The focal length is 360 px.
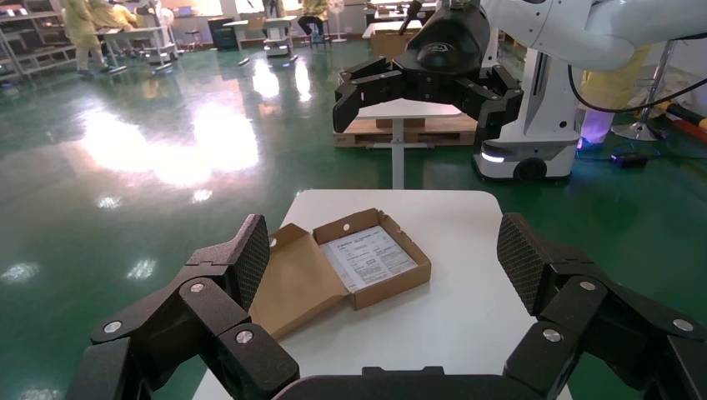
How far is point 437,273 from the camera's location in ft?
2.667

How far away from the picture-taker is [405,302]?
0.740 m
